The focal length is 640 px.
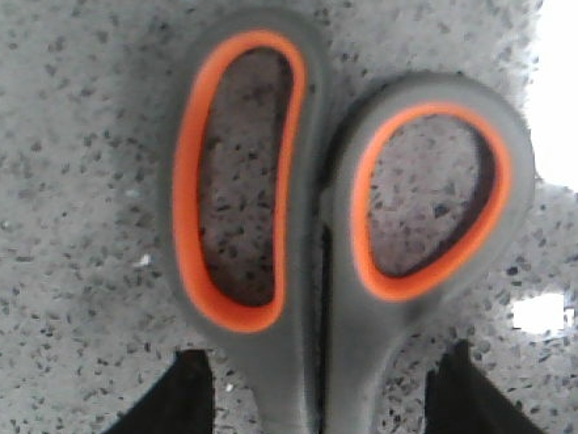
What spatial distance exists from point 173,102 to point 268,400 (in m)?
0.07

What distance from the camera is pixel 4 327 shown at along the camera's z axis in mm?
168

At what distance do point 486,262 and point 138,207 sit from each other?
81 millimetres

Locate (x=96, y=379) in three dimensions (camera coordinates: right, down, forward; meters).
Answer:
(-0.048, 0.041, 0.167)

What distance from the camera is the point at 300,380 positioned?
5.72 inches

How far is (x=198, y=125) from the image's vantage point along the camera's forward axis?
0.14 m

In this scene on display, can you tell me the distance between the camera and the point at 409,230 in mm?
144

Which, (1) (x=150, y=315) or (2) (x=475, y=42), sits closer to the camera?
(2) (x=475, y=42)

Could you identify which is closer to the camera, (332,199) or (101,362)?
(332,199)

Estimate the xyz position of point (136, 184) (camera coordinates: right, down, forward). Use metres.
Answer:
(-0.035, -0.008, 0.154)

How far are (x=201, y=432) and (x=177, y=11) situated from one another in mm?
89

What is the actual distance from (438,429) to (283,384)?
0.05 metres

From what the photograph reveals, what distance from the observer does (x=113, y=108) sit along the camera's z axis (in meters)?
0.15

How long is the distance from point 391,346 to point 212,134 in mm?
62

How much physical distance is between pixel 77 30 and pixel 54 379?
0.283 feet

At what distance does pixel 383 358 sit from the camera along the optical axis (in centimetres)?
14.1

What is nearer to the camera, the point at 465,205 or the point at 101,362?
the point at 465,205

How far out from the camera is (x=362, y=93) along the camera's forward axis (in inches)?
5.50

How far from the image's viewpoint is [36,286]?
0.538 feet

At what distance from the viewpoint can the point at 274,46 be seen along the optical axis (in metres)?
0.13

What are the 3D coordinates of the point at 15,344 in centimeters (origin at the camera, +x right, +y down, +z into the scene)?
(-6.9, 3.2, 16.9)
